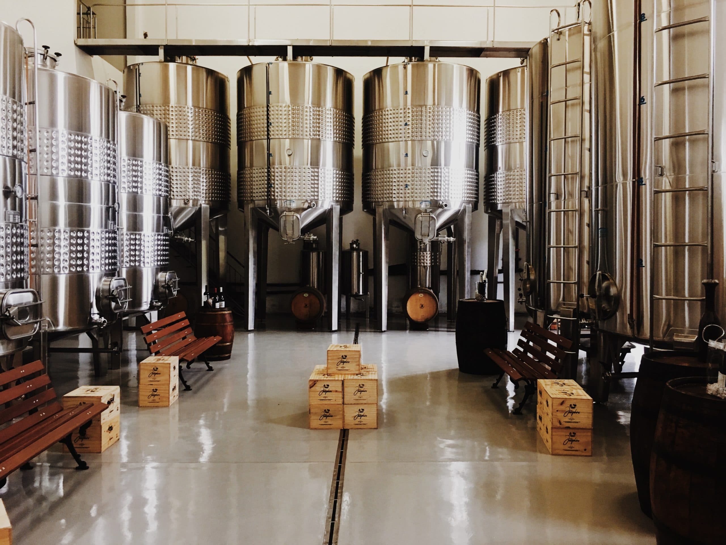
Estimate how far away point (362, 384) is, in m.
4.38
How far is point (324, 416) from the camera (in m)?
4.37
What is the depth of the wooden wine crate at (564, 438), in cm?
383.8
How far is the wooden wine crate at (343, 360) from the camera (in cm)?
460.2
